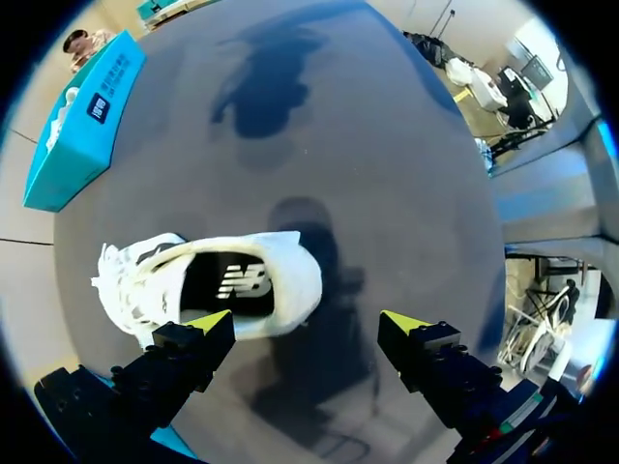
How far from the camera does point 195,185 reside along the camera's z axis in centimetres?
21.9

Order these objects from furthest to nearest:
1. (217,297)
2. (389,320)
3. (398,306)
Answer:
1. (398,306)
2. (217,297)
3. (389,320)

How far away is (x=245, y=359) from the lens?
0.673 ft

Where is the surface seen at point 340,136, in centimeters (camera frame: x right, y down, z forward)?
(4.1, -12.4, 22.9)

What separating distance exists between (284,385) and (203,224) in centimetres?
21.9

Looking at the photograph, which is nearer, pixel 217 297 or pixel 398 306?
pixel 217 297

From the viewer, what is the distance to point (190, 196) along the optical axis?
0.715 feet

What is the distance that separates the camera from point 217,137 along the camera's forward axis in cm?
22.5

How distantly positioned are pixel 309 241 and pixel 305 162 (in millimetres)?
90

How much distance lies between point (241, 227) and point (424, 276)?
22.5 centimetres

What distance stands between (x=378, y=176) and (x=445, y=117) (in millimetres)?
194

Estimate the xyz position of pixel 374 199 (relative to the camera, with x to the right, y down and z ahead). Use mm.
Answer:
(77, -43, 225)

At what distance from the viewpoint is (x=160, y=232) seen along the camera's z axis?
21.3cm

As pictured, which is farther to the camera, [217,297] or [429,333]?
[217,297]

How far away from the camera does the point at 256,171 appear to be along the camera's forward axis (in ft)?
0.731

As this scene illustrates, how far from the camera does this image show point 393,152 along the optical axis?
0.755 feet

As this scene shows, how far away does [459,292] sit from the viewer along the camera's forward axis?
0.720 feet

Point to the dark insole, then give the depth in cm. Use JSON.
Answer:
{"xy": [232, 280], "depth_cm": 17.4}

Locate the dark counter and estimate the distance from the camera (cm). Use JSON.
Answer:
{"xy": [319, 125], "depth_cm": 23.0}
